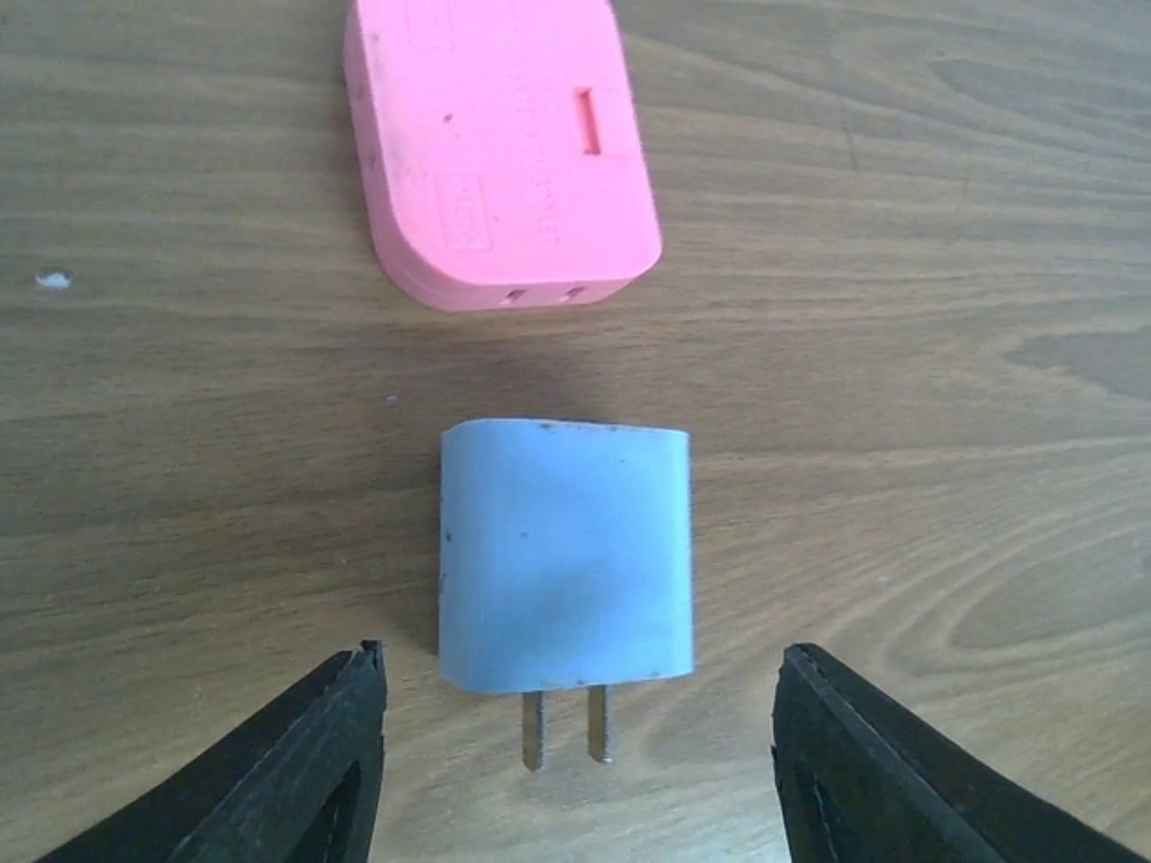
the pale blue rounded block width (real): 1.6 inches
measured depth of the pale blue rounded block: 4.3 inches
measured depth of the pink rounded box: 5.0 inches
